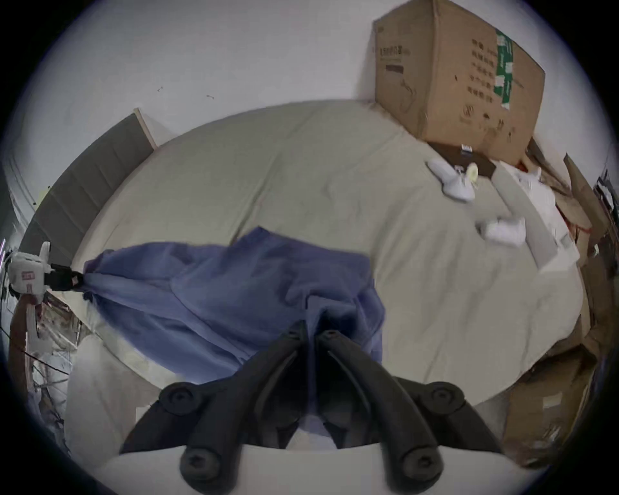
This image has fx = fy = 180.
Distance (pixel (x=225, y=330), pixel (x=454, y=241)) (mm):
327
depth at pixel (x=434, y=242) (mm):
222
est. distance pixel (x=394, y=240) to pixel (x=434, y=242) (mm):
63
